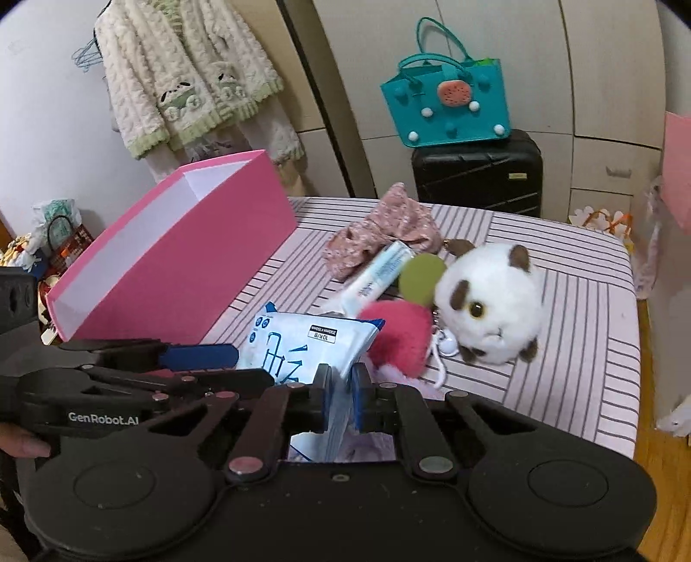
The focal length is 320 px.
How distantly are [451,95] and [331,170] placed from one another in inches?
28.18

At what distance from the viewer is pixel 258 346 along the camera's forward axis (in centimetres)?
18.2

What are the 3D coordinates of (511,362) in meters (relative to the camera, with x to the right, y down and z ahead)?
(0.119, 0.043, 0.196)

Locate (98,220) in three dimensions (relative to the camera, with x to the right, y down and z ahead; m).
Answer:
(-1.077, -0.358, 1.106)

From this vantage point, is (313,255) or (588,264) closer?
(588,264)

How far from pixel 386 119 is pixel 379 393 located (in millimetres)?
997

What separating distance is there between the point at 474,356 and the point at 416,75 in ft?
2.321

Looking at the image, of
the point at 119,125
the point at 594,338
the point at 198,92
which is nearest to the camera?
the point at 594,338

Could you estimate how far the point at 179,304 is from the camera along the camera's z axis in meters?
0.278

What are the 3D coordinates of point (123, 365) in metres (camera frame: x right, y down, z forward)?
(-0.145, 0.044, 0.178)

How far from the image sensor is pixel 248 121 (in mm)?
1028

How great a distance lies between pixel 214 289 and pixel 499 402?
0.900ft

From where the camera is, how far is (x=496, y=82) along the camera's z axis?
0.551 metres

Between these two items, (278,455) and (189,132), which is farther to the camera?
(189,132)

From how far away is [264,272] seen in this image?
0.352 metres

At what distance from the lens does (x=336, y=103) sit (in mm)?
1080

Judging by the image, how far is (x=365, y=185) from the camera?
1.333 m

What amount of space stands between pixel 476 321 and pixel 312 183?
1298mm

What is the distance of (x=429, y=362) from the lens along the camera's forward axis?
218mm

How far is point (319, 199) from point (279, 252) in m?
0.111

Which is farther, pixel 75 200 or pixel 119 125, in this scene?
pixel 75 200

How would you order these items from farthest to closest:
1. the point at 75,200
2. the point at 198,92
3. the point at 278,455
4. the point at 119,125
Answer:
the point at 75,200 → the point at 198,92 → the point at 119,125 → the point at 278,455

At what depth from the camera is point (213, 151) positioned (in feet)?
4.206
